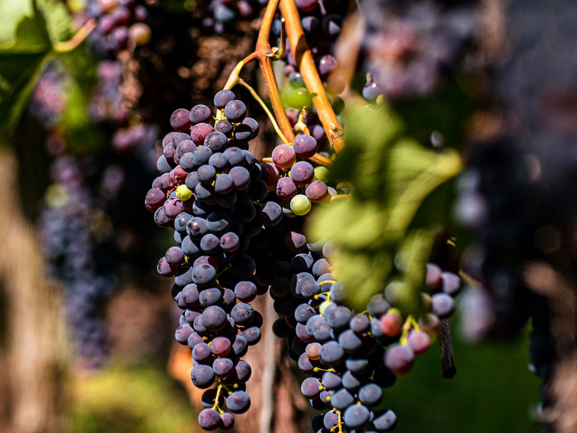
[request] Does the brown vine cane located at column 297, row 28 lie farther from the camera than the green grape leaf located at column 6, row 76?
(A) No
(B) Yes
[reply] A
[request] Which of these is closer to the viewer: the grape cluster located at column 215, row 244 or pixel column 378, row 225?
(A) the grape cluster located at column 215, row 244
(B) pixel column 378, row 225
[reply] B
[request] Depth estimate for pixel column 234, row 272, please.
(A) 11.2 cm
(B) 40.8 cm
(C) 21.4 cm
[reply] B
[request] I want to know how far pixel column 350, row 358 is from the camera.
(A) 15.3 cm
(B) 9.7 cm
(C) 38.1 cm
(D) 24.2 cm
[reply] C
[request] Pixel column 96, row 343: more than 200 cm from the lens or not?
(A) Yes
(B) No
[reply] B
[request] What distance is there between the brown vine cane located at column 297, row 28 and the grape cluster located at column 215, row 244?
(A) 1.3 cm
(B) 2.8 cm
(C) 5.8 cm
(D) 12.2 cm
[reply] D
